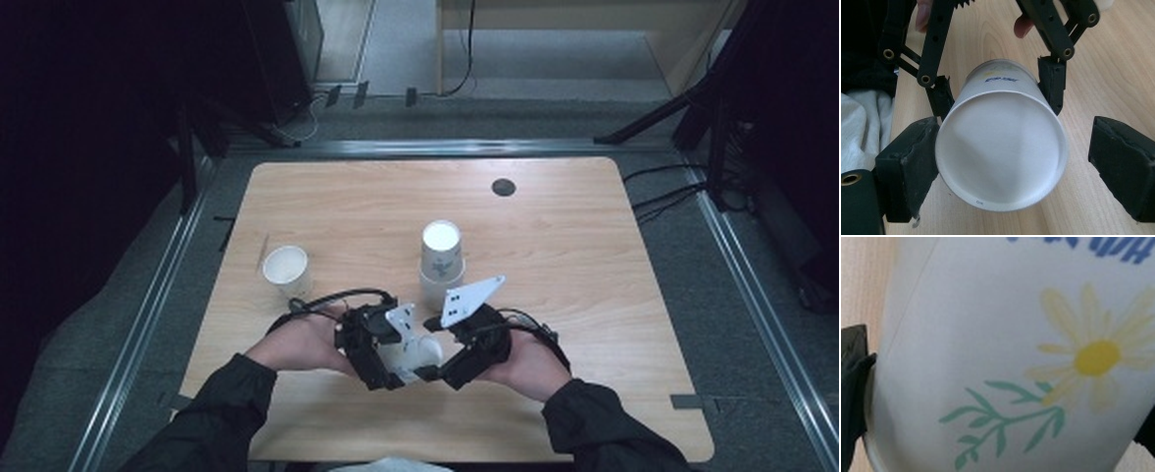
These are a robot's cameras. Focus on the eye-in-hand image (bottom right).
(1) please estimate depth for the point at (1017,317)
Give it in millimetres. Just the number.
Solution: 54
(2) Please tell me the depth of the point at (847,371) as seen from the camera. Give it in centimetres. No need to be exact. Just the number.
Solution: 8
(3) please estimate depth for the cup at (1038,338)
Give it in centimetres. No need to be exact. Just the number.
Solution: 6
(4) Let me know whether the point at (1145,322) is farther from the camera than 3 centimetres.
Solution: yes
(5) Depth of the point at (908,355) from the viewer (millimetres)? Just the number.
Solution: 60
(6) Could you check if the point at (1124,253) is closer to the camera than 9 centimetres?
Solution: yes
